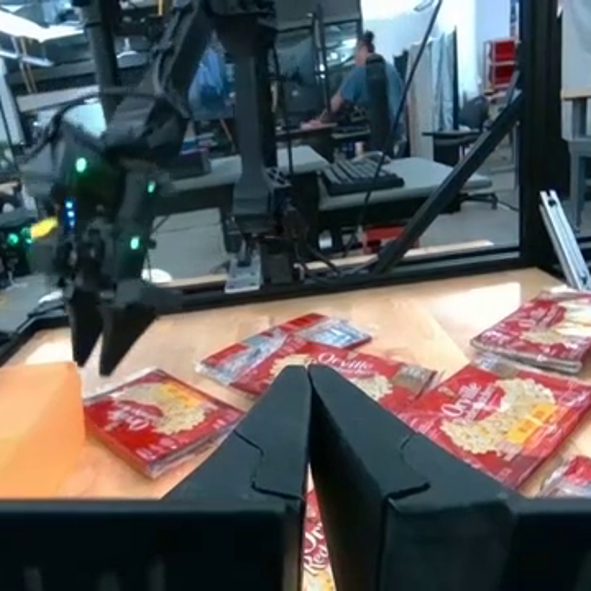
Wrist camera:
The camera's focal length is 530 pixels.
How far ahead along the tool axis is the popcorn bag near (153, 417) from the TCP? Around 308 millimeters
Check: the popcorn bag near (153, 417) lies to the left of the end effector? Yes
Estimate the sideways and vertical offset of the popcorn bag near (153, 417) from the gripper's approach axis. Left: 110 millimeters / down: 201 millimeters
